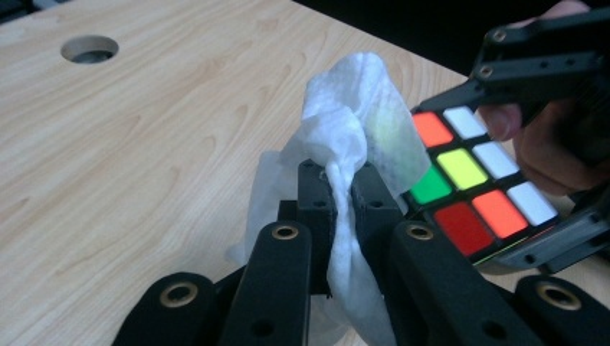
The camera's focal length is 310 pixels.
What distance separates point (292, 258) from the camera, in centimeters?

6.3 centimeters.

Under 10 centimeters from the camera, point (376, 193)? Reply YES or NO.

YES.

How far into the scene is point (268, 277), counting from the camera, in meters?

0.058 meters.

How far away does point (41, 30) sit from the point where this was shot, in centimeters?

31.0 centimeters.

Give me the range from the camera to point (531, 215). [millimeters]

137 millimeters.

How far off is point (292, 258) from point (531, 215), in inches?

5.0 inches.

